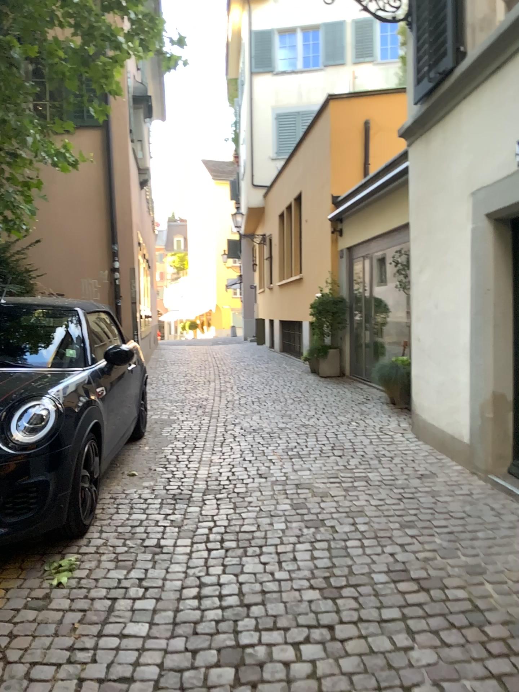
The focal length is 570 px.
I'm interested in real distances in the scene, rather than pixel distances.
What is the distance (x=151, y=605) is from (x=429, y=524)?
1.70 metres

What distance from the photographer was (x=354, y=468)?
460cm

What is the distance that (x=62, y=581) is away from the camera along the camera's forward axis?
280 centimetres

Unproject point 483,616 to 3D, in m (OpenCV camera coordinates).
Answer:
(0.93, 1.15, 2.37)

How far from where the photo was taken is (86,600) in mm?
2633

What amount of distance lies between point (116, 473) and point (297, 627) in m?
2.54

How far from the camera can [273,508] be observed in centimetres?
378

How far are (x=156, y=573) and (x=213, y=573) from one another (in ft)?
0.95

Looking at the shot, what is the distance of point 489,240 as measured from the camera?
4020 millimetres

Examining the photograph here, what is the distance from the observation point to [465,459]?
4.39 metres

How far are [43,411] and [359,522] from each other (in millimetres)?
1949

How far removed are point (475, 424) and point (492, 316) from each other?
793 millimetres

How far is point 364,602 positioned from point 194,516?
1.45 meters

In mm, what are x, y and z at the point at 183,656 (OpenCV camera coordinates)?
(-287, 1226, 2207)

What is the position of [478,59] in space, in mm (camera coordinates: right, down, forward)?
(1474, -1868, 3838)

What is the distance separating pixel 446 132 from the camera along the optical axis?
4.63 metres

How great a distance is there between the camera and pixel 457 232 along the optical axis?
443cm

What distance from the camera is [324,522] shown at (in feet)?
11.5
